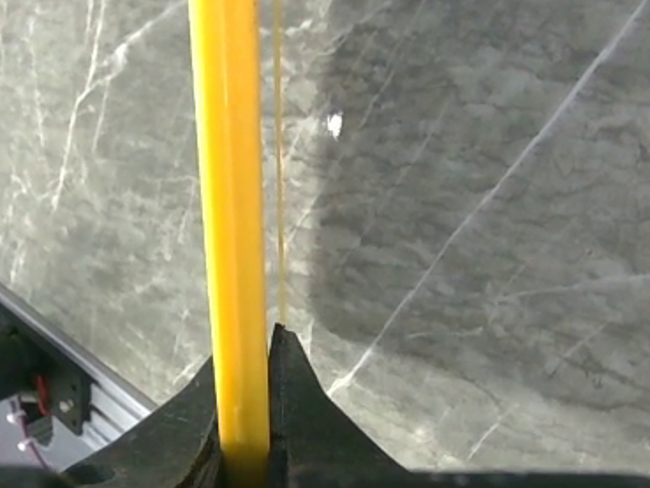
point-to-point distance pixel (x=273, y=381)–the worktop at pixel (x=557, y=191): 0.23 metres
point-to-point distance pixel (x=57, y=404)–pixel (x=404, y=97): 0.47 metres
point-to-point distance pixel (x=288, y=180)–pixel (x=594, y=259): 0.17 metres
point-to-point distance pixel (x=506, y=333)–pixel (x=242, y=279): 0.28 metres
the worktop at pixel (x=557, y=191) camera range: 0.30 metres
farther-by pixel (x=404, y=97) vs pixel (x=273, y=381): 0.23 metres
